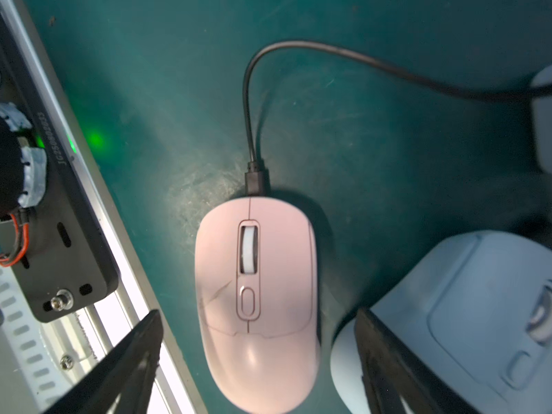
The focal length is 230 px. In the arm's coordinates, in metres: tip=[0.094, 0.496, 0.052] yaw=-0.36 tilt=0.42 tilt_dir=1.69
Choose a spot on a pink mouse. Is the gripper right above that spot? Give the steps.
Pink mouse: pixel (257, 304)
Going straight down, the gripper lands at: (254, 326)
Offset right in the picture ≈ 0.001 m
Offset up in the picture ≈ 0.009 m
Picture right, in the arm's axes = (cos(yaw), sin(yaw)) = (cos(-0.36), sin(-0.36)) = (0.936, -0.352)
Picture up, in the arm's axes = (-sin(yaw), cos(yaw)) = (0.352, 0.936)
Move = offset right × picture right + offset up × picture up = 0.001 × (0.936, -0.352) + 0.009 × (0.352, 0.936) = (0.004, 0.008) m
Target = tip + move = (0.094, 0.496) + (0.004, 0.008) = (0.098, 0.504) m
Length of the move = √(0.004² + 0.008²) = 0.009 m
Lined up (within 0.02 m)? 0.009 < 0.02, so yes
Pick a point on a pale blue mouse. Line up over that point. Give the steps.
Pale blue mouse: pixel (477, 304)
Going straight down, the gripper lands at: (254, 326)
Offset right in the picture ≈ 0.085 m
Offset up in the picture ≈ 0.014 m
Picture right, in the arm's axes = (cos(yaw), sin(yaw)) = (cos(-0.36), sin(-0.36)) = (0.936, -0.352)
Picture up, in the arm's axes = (-sin(yaw), cos(yaw)) = (0.352, 0.936)
Move = offset right × picture right + offset up × picture up = 0.085 × (0.936, -0.352) + 0.014 × (0.352, 0.936) = (0.084, -0.017) m
Target = tip + move = (0.094, 0.496) + (0.084, -0.017) = (0.178, 0.479) m
Length of the move = √(0.084² + (-0.017)²) = 0.086 m
Lined up before the move (within 0.02 m)? 0.086 ≥ 0.02, so no
